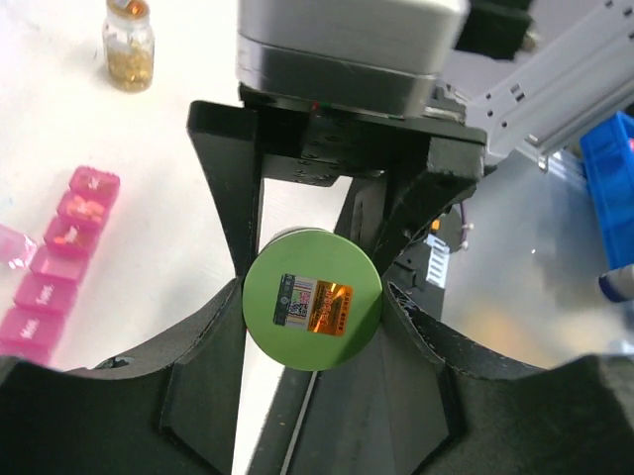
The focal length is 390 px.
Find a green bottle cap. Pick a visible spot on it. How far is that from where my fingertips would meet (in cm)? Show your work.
Where the fingertips would meet: at (314, 288), depth ≈ 14.9 cm
Green bottle cap: at (311, 292), depth ≈ 13.7 cm
Ahead = object depth − fingertip depth = 13.7 − 14.9 = -1.2 cm
Right of the fingertips ≈ -0.1 cm
Down from the fingertips ≈ 0.0 cm
Total distance = √(ahead² + right² + down²) = √((-1.2)² + (-0.1)² + 0.0²) = 1.2 cm
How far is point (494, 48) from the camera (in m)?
0.081
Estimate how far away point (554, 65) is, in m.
0.337
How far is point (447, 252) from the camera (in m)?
0.539
